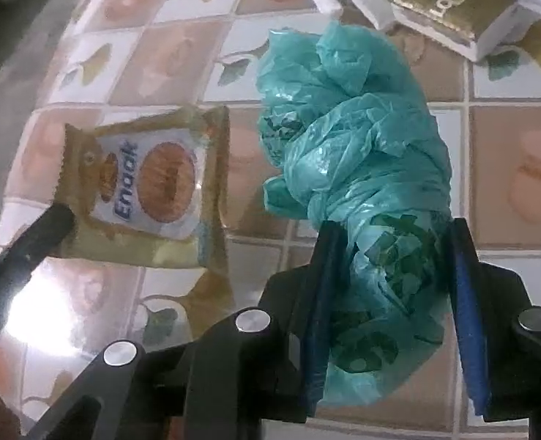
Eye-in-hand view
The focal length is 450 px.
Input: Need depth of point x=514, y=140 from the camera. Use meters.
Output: I'd say 0.241 m.
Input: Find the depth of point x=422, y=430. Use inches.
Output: Its depth is about 8.1 in.
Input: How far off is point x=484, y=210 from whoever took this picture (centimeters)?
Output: 23.5 cm or so.
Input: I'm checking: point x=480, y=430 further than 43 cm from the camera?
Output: no
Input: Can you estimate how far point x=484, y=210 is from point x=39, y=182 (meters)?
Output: Around 0.382 m.
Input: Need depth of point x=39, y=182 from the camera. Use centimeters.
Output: 39.7 cm from the camera.
